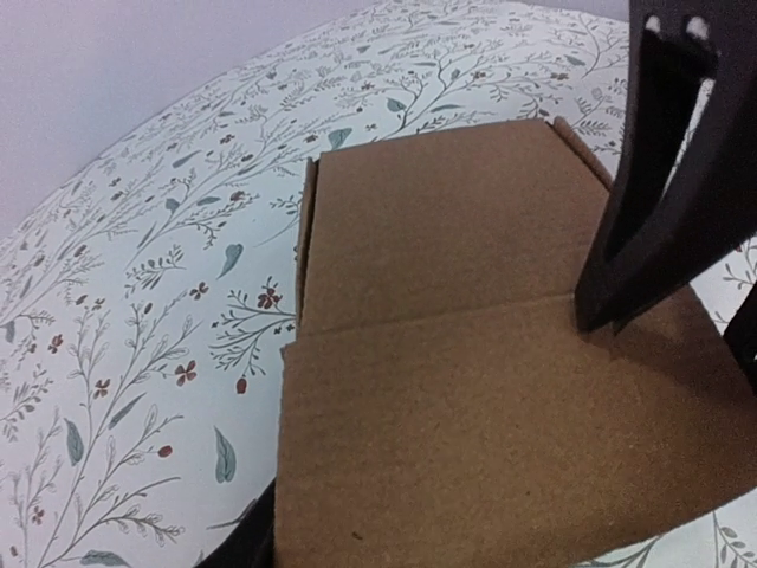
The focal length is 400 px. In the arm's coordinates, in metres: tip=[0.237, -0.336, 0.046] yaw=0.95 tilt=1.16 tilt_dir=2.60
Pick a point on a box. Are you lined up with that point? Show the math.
Box: pixel (461, 432)
Where the gripper would land, going straight down: (376, 486)
Error right in the picture ≈ 0.022 m
Error up in the picture ≈ 0.002 m
Picture right, in the arm's axes = (cos(yaw), sin(yaw)) = (cos(0.95), sin(0.95)) = (0.582, 0.813)
Picture up, in the arm's axes = (-sin(yaw), cos(yaw)) = (-0.813, 0.582)
Move = error right * picture right + error up * picture up = 0.022 * (0.582, 0.813) + 0.002 * (-0.813, 0.582) = (0.011, 0.019) m
Target = tip + move = (0.237, -0.336) + (0.011, 0.019) = (0.248, -0.317) m
Distance to move = sqrt(0.011^2 + 0.019^2) = 0.022 m
Lined up (within 0.02 m)? 0.022 >= 0.02, so no
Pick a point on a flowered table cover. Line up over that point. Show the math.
Flowered table cover: pixel (148, 289)
Where the gripper would land, going straight down: (376, 486)
Error right in the picture ≈ -0.160 m
Error up in the picture ≈ 0.127 m
Picture right, in the arm's axes = (cos(yaw), sin(yaw)) = (cos(0.95), sin(0.95)) = (0.582, 0.813)
Picture up, in the arm's axes = (-sin(yaw), cos(yaw)) = (-0.813, 0.582)
Move = error right * picture right + error up * picture up = -0.160 * (0.582, 0.813) + 0.127 * (-0.813, 0.582) = (-0.196, -0.056) m
Target = tip + move = (0.237, -0.336) + (-0.196, -0.056) = (0.041, -0.392) m
Distance to move = sqrt((-0.196)^2 + (-0.056)^2) = 0.204 m
Lined up before moving (within 0.02 m)? 0.204 >= 0.02, so no
